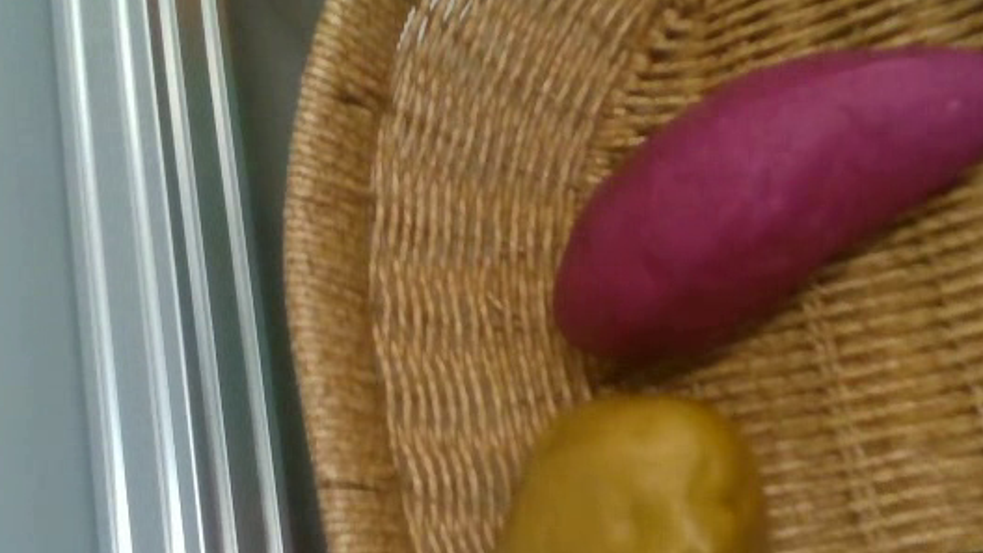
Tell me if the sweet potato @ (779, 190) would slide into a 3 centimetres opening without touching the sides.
No

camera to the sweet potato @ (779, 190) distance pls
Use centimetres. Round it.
Roughly 24 centimetres

